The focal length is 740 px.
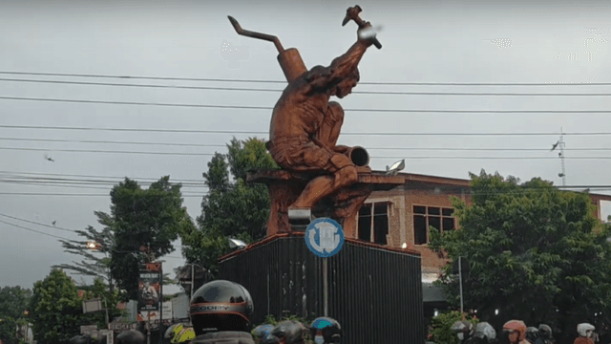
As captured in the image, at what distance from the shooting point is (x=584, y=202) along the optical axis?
91.9 ft

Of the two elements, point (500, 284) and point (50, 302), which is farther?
point (50, 302)

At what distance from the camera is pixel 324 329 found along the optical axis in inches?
378

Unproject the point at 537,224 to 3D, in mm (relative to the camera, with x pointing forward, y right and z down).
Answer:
(27547, 8681, 1943)

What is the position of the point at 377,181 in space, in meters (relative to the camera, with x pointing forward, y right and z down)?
(15.20, 1.48, 0.19)

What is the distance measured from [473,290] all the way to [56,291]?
1020 inches

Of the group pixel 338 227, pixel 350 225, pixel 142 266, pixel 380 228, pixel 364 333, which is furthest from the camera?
pixel 380 228

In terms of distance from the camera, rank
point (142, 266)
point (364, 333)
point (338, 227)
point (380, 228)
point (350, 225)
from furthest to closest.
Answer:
point (380, 228)
point (142, 266)
point (350, 225)
point (364, 333)
point (338, 227)

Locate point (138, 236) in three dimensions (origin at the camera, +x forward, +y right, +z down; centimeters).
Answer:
(3938, -889, 344)

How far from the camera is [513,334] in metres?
11.4

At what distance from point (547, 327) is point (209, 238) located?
1381 centimetres

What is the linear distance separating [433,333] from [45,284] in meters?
35.5

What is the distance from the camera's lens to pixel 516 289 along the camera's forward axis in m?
26.7

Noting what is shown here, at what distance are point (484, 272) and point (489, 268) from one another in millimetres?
226

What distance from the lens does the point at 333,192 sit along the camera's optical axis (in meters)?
14.7

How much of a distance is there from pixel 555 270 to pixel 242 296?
22.9 metres

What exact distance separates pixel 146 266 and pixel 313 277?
1424 centimetres

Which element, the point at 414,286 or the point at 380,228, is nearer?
the point at 414,286

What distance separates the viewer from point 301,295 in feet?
40.4

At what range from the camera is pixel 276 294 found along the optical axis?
1245 centimetres

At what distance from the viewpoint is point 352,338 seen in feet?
41.5

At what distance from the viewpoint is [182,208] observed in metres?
40.9

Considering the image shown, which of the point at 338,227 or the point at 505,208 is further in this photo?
the point at 505,208
